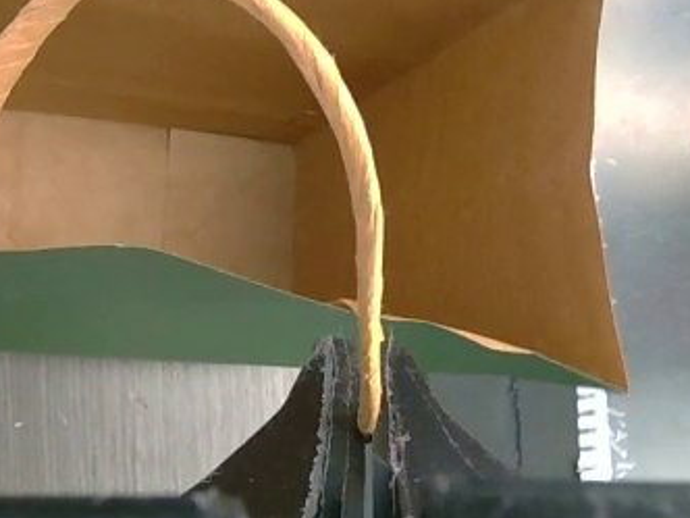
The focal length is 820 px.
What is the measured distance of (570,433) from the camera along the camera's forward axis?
499 mm

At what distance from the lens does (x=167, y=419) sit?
0.414 metres

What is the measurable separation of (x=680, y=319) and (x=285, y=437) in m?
0.504

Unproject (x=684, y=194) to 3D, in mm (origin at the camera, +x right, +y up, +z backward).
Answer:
(235, 44, -553)

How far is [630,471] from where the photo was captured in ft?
1.691

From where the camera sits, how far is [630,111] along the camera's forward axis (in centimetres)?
54.3

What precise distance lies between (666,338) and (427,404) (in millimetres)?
474

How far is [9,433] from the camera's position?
388mm

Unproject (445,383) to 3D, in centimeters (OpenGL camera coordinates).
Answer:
(5.9, -7.2, -47.0)

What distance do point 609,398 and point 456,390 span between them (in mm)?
114

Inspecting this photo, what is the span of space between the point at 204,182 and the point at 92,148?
5.8cm

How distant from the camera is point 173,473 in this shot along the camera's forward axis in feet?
1.355

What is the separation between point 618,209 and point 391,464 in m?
0.480

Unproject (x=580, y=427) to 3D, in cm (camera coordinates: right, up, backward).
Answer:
(14.7, -10.5, -50.2)

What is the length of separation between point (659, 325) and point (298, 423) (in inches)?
19.07

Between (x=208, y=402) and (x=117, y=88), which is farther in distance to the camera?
(x=208, y=402)

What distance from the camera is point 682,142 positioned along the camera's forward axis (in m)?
0.558

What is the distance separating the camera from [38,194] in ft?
1.314

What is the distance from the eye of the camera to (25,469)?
0.389 metres
